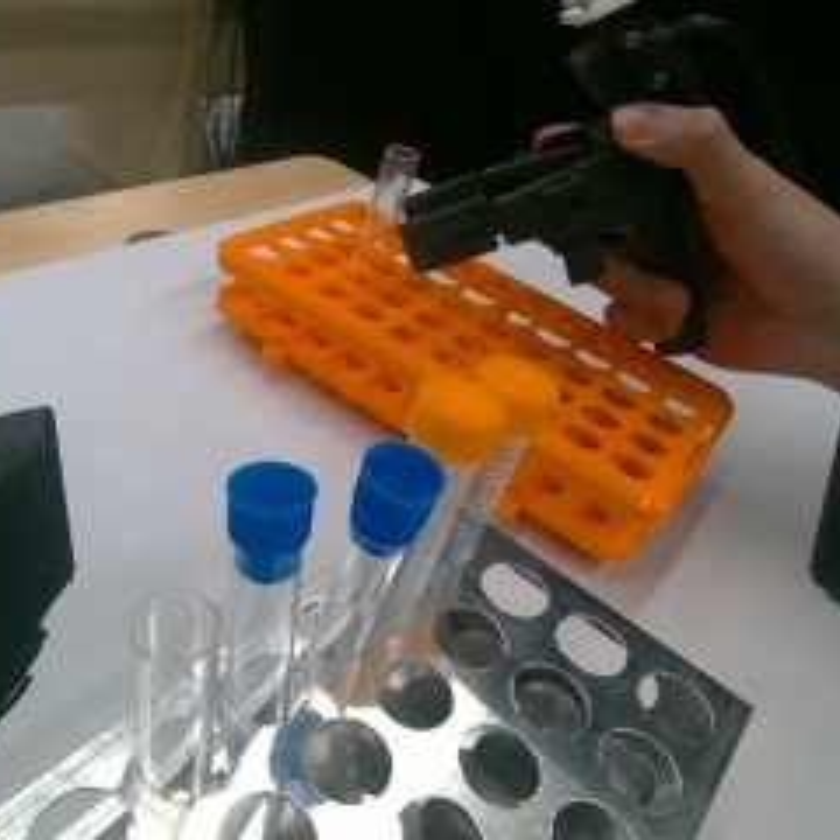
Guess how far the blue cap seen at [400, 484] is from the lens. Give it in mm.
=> The camera is 141 millimetres from the blue cap seen at [400, 484].
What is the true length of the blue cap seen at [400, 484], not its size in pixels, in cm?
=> Estimated 2.1 centimetres.
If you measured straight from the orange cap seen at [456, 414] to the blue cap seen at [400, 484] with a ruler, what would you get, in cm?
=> approx 2.9 centimetres
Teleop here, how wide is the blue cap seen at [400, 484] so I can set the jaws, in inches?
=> My estimate is 0.6 inches.
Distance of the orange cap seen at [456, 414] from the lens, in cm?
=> Estimated at 16.3 centimetres.
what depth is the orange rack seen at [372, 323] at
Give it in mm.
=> About 346 millimetres from the camera.
